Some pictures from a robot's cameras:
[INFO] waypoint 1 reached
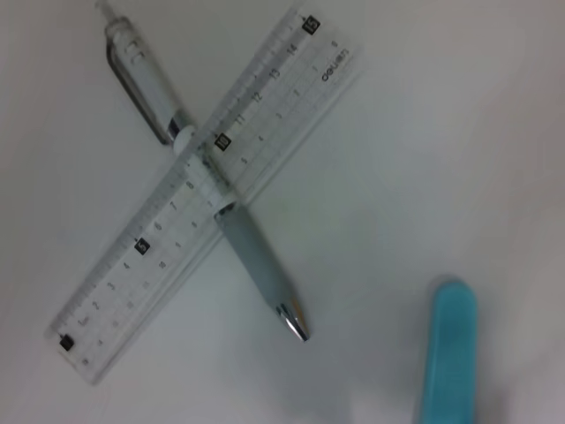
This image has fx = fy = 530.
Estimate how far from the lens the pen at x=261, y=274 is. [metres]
~0.192 m
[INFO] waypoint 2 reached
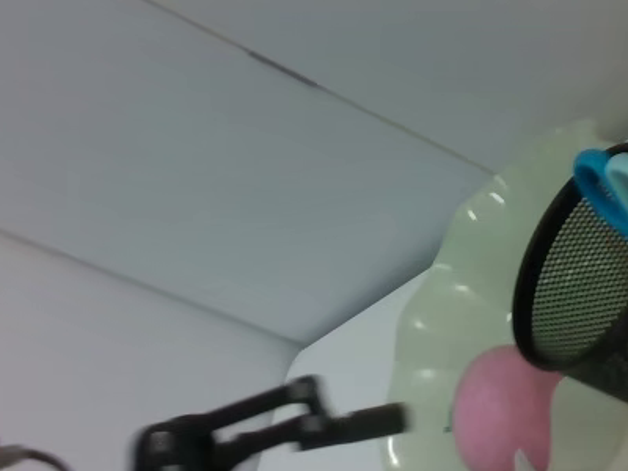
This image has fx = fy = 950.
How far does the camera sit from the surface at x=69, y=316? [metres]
~0.902 m
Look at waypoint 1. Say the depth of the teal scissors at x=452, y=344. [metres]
~0.176 m
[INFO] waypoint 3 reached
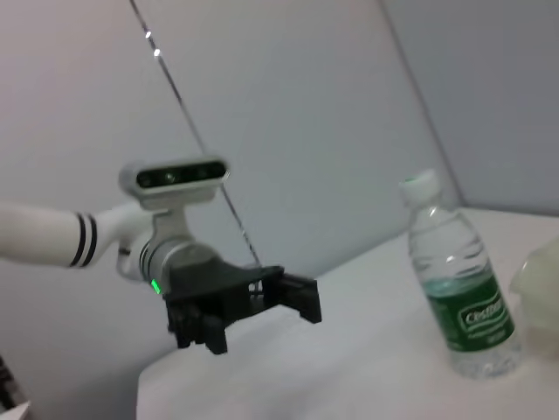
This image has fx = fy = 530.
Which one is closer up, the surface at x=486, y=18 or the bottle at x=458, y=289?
the bottle at x=458, y=289
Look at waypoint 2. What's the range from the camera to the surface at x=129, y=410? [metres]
~0.900 m
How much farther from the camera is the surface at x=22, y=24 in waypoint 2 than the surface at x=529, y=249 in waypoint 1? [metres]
0.425 m
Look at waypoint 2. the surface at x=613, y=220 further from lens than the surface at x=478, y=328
no
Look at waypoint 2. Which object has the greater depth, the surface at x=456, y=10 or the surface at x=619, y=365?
the surface at x=456, y=10
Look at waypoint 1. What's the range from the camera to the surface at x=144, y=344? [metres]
~0.203 m
